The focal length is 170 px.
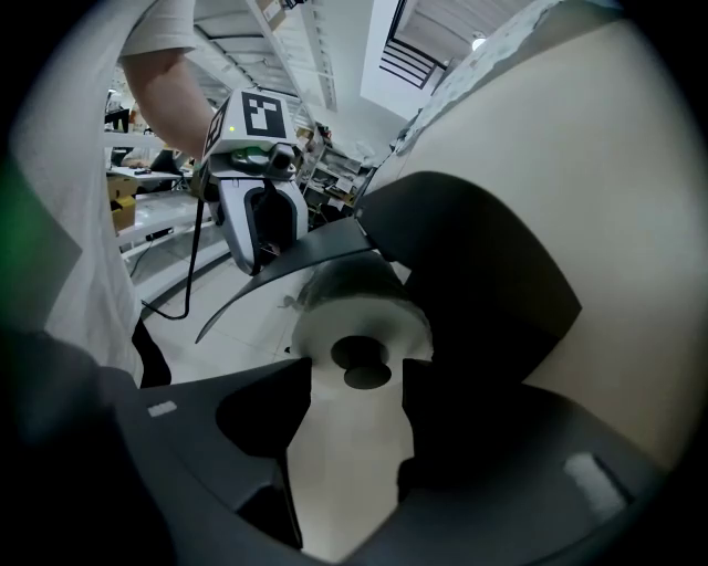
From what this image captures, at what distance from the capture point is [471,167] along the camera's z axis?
171 millimetres

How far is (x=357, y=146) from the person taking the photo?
2.800 meters

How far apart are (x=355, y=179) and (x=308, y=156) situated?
103.9 centimetres

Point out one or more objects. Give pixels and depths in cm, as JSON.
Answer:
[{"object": "white toilet paper roll", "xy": [360, 331], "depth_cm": 9.0}]

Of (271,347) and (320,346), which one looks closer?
(320,346)

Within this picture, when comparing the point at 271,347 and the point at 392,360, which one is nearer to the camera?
the point at 392,360

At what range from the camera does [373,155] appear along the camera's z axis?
9.193 ft

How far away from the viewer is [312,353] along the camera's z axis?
0.095 m

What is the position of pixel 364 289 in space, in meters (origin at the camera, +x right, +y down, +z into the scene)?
(0.005, 0.005, 0.083)

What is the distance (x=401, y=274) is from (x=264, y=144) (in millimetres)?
250

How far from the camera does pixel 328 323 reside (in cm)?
8.8

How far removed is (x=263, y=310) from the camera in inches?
48.66

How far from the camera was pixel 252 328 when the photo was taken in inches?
41.32

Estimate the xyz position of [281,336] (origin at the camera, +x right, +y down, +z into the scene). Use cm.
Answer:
(-53.3, 42.3, 112.9)

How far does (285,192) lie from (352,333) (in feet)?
0.549

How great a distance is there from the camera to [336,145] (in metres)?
2.887

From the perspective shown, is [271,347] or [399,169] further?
[271,347]
